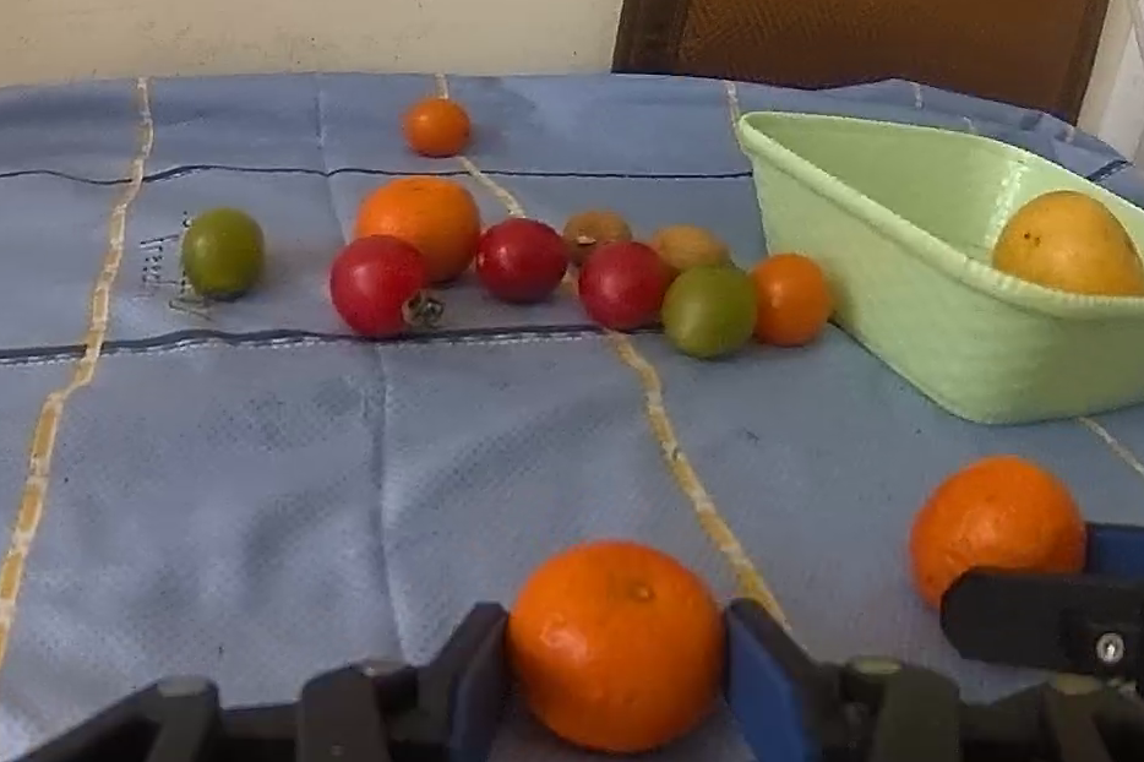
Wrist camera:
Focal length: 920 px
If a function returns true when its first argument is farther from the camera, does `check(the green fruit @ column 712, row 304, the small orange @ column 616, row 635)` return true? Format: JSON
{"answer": "yes"}
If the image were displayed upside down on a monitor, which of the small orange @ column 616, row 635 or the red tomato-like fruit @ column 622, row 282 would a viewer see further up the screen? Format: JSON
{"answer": "the small orange"}
